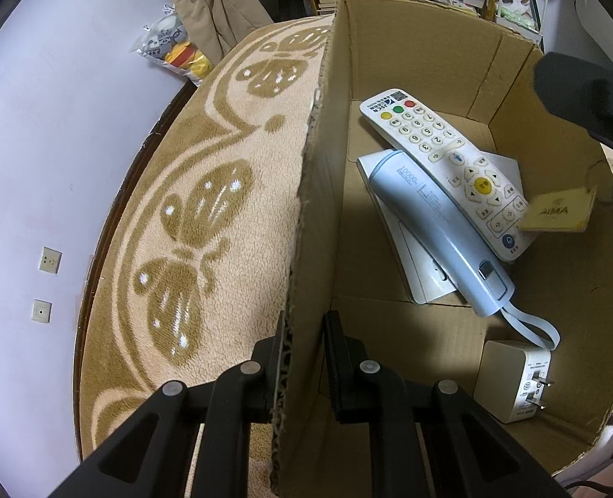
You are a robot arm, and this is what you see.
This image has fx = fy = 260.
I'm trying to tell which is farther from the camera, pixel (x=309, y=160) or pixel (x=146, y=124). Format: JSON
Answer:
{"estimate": "pixel (x=146, y=124)"}
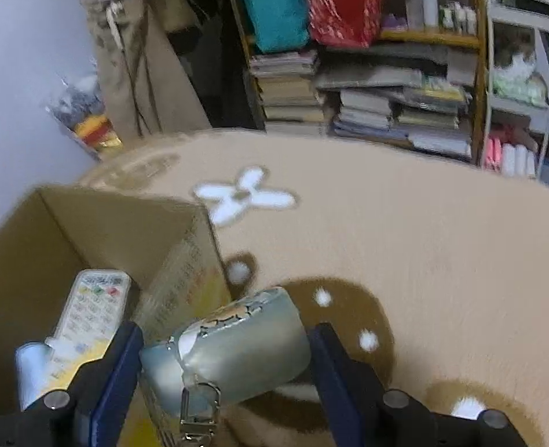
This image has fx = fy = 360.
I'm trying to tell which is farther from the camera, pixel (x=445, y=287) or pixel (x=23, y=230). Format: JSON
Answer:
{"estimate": "pixel (x=445, y=287)"}
